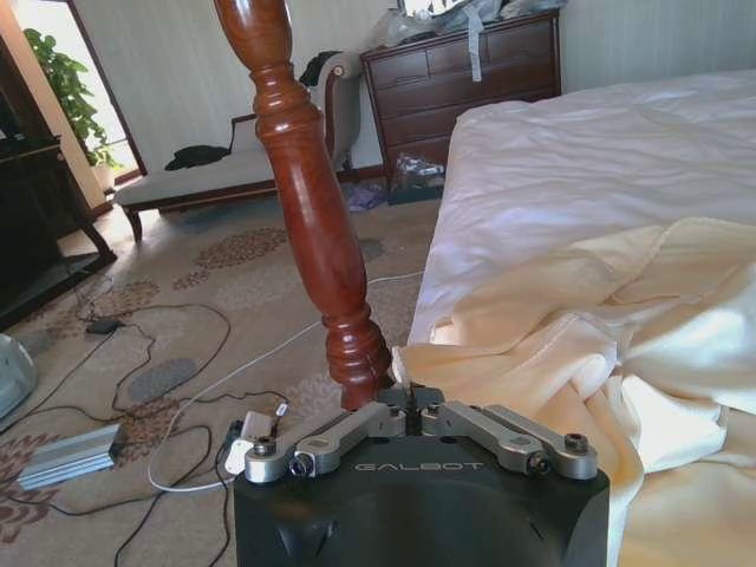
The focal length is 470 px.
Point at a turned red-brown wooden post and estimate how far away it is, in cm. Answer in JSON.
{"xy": [255, 24], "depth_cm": 52.4}
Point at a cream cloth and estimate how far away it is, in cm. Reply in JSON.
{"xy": [673, 345], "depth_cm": 30.4}
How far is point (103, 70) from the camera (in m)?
3.65
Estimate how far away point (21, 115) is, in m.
3.79
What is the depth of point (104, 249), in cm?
310.9
